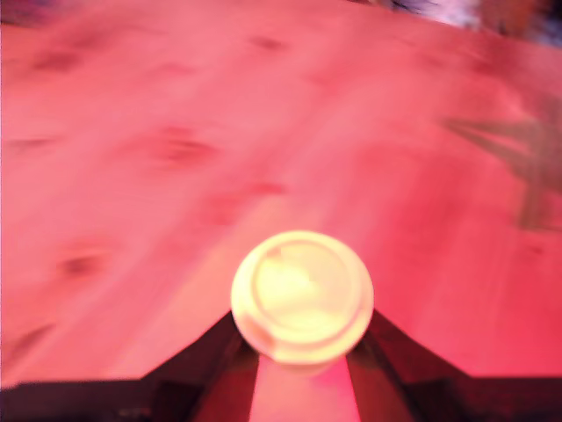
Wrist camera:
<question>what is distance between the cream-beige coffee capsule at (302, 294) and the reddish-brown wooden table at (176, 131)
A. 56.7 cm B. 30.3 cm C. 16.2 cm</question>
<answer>B</answer>
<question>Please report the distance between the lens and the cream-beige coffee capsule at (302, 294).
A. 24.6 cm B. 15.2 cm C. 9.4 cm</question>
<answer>C</answer>
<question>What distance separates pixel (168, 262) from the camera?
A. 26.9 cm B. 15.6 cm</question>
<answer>A</answer>
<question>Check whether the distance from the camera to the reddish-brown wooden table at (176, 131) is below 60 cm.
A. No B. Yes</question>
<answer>B</answer>
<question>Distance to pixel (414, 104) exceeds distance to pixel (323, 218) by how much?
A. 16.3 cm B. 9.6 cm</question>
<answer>B</answer>
